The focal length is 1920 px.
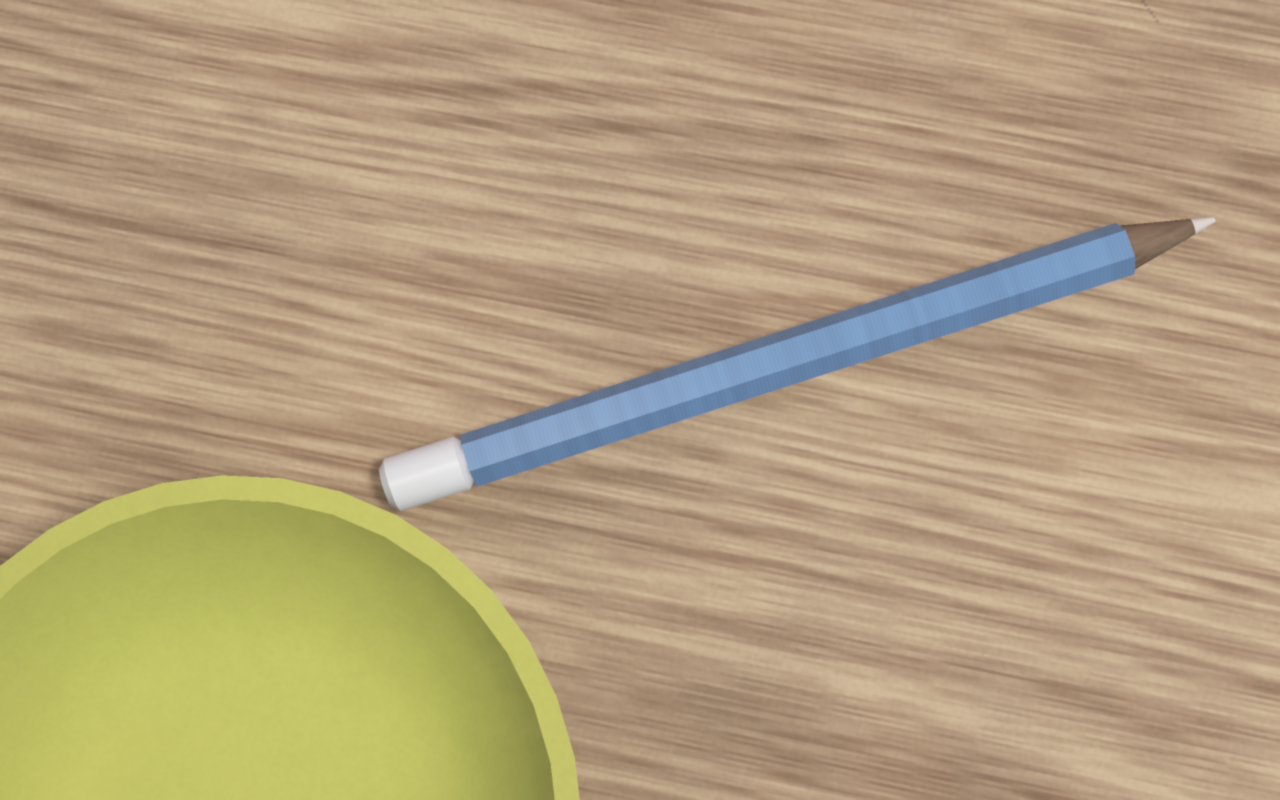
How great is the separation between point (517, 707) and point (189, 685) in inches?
1.90

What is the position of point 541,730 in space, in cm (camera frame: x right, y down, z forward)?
(-1.2, 4.0, 23.4)

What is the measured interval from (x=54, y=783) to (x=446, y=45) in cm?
11.4

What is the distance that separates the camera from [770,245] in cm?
26.5

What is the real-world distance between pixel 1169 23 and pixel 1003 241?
0.04 m

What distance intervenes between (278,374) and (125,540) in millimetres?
35

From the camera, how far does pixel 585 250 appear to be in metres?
0.27

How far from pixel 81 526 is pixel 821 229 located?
106 millimetres

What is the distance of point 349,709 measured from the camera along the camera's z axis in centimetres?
25.5

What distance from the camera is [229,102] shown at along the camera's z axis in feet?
0.89

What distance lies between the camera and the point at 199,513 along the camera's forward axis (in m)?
0.24

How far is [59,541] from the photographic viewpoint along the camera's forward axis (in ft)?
0.79

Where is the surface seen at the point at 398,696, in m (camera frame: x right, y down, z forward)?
(-0.032, 0.039, 0.255)

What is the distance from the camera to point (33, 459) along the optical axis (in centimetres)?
26.6

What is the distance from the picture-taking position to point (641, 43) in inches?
10.63

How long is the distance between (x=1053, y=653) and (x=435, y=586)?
83 mm

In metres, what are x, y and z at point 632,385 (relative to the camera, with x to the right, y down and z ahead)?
(-0.001, -0.002, 0.258)

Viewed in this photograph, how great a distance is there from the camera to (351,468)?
0.866 feet
